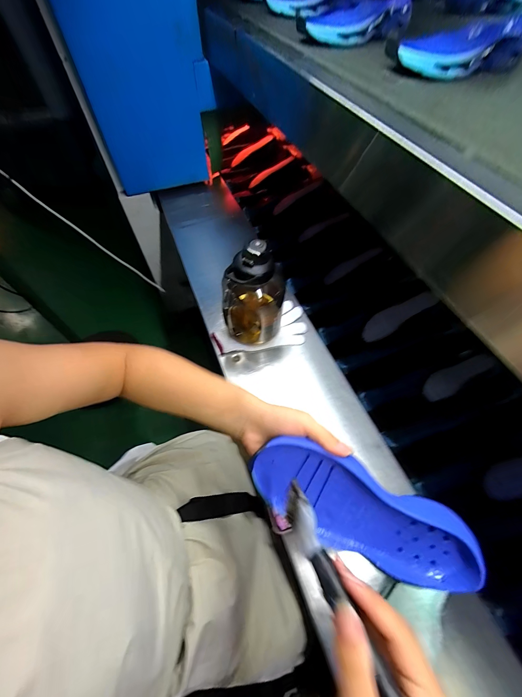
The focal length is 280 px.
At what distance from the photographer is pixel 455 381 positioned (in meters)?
0.62

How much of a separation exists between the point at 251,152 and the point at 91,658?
4.924ft

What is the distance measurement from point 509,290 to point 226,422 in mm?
655

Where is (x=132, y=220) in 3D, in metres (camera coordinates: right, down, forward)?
(-0.507, -0.505, 1.112)

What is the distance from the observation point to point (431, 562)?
28.2 cm

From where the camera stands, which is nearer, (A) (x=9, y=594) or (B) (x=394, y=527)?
(A) (x=9, y=594)

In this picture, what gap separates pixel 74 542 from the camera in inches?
7.04

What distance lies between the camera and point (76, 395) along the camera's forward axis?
0.27 m

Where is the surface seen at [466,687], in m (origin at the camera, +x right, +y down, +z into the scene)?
(0.276, 0.455, 0.377)

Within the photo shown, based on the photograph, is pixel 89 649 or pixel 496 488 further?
pixel 496 488

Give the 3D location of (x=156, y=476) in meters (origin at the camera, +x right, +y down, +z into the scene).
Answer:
(-0.161, 0.196, 0.432)

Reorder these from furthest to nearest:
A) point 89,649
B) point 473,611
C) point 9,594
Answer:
1. point 473,611
2. point 89,649
3. point 9,594

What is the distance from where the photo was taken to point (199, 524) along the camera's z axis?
37.5 cm

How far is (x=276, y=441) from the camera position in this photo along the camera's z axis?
0.913 feet

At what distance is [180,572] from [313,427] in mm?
206

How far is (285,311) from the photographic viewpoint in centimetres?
69.6

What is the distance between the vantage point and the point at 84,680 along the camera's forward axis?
154 mm

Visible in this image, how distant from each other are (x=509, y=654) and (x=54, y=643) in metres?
0.58

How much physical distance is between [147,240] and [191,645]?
124.8 cm

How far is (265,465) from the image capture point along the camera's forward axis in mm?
285

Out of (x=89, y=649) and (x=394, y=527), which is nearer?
(x=89, y=649)

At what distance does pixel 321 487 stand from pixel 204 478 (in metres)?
0.25

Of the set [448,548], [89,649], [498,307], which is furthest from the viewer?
[498,307]
